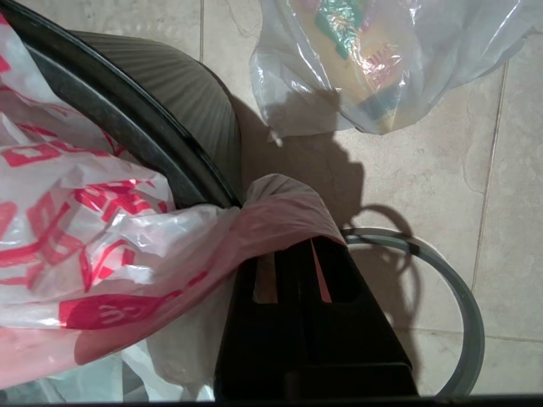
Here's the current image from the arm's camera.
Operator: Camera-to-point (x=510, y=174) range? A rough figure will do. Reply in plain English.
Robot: From the look of it, point (x=510, y=174) is 15 inches from the camera.
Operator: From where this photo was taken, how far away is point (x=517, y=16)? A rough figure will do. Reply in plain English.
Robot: The camera sees point (x=517, y=16) at a depth of 11 inches.
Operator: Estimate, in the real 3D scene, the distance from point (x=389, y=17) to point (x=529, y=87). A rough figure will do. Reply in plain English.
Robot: Taking depth into account, point (x=389, y=17) and point (x=529, y=87) are 7 inches apart.
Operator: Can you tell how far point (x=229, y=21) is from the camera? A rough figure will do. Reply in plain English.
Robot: Point (x=229, y=21) lies at roughly 14 inches from the camera.
